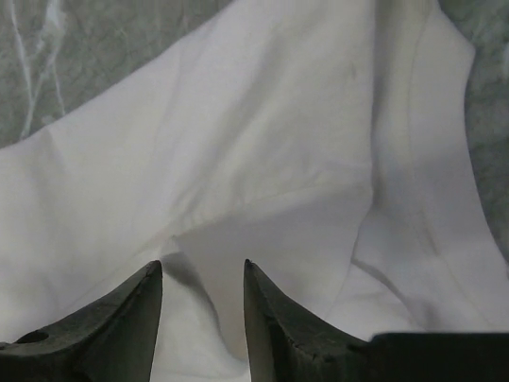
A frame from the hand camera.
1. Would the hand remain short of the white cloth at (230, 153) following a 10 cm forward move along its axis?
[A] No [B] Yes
A
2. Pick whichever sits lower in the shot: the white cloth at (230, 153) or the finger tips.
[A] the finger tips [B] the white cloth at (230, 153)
A
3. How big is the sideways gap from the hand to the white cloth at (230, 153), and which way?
1.3 cm to the right
